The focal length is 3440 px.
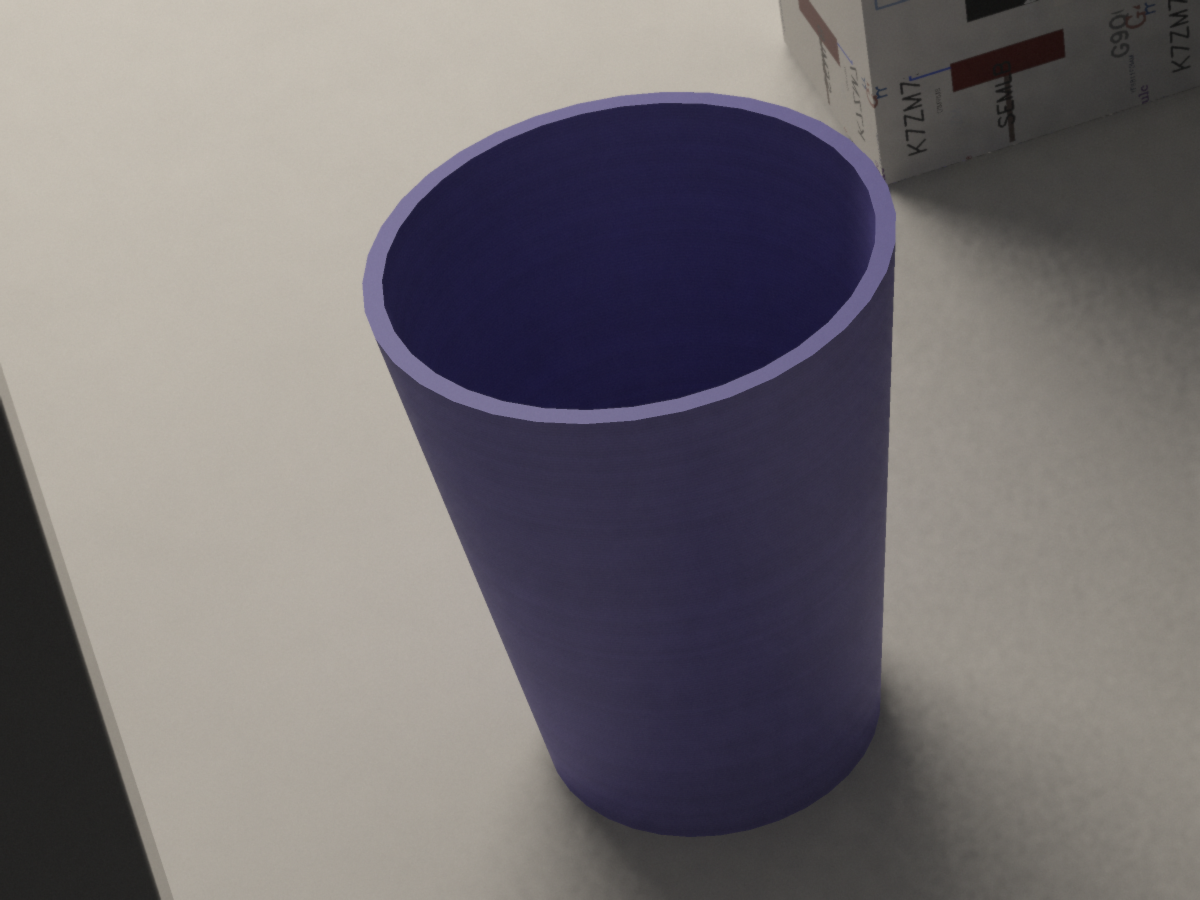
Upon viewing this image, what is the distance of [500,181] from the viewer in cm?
53.8

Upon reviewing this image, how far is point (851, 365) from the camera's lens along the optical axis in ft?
1.623

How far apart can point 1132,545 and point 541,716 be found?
0.110 meters

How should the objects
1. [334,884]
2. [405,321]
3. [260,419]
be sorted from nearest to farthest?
[405,321] → [334,884] → [260,419]

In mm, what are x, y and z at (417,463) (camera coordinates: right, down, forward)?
(-34, 2, 633)

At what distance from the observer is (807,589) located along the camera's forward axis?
51.7 cm

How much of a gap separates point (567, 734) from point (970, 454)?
10.7cm

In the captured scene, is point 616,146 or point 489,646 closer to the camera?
point 616,146

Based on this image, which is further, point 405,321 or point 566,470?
point 405,321

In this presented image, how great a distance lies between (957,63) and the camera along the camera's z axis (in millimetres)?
663

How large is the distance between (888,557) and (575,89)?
16.5 centimetres

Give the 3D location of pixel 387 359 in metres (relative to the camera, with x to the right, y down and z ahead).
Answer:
(-0.031, -0.013, 0.502)

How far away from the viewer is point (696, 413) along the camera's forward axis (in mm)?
480

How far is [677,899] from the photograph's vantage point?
21.34 inches

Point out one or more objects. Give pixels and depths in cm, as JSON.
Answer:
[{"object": "cup", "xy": [689, 515], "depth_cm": 49.5}]

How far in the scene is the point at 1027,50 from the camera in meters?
0.666

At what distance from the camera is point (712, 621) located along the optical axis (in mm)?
513

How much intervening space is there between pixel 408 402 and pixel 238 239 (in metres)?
0.200
